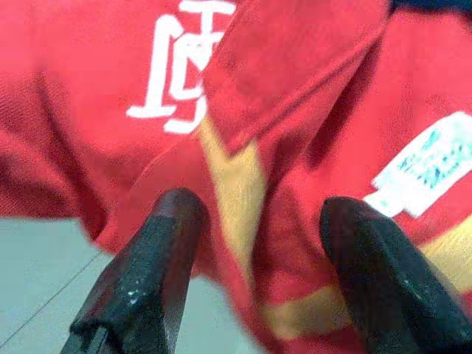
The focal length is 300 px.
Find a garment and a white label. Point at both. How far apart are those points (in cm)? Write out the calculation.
Garment: at (320, 88), depth ≈ 9.4 cm
White label: at (436, 158), depth ≈ 10.1 cm
Gap across the image ≈ 4.6 cm
Depth gap = 10.1 − 9.4 = 0.7 cm
Distance = √(gap across the image² + depth gap²) = √(4.6² + 0.7²) = 4.7 cm
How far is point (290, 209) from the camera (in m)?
0.108
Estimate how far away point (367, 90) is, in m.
0.118
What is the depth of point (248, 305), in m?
0.094
